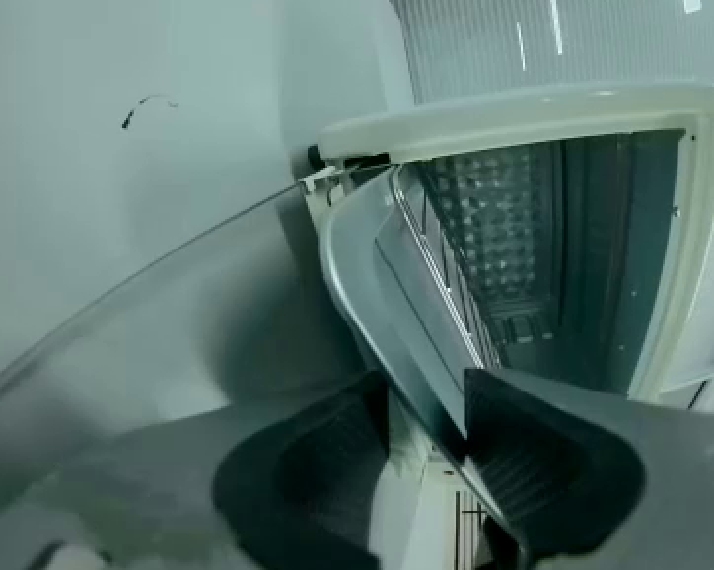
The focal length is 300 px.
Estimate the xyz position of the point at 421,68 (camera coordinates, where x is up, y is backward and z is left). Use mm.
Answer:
(642, -715, -171)

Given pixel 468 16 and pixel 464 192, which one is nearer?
pixel 464 192

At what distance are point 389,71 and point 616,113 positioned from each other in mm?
485

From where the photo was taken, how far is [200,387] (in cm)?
11.0

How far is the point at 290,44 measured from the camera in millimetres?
162

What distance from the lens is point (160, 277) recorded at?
0.318ft

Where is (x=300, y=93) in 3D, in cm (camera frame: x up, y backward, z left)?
(12.8, -17.8, 4.4)

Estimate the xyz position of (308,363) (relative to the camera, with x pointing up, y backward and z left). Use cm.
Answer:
(-4.7, -18.1, 2.9)

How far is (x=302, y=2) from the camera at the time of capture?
0.553 ft

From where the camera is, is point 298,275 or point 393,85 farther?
point 393,85

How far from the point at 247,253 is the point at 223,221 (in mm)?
20

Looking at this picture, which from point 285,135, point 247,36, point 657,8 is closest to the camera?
point 247,36

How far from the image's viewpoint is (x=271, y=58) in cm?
14.4

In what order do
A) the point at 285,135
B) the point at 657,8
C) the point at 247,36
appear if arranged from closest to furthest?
the point at 247,36 < the point at 285,135 < the point at 657,8

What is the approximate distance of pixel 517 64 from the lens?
620 millimetres

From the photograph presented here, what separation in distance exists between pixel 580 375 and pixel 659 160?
10.91 inches

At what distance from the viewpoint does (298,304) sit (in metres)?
0.174

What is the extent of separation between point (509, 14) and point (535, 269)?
77.5 cm

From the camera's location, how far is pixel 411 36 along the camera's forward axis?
2.195ft

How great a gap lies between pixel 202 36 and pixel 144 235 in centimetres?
9.0

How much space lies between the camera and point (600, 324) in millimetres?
269

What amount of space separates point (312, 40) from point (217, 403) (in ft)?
0.812
